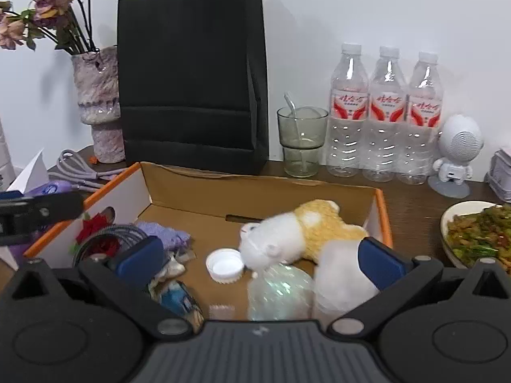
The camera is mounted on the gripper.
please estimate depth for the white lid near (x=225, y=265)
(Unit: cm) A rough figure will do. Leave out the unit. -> 30
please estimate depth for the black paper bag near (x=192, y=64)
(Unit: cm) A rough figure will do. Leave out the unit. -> 44
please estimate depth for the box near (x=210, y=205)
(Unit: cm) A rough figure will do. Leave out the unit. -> 41
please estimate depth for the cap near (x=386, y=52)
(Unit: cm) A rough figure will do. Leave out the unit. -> 42
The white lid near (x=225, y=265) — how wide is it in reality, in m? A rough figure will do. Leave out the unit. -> 0.04
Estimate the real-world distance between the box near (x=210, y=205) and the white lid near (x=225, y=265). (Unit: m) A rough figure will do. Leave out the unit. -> 0.12
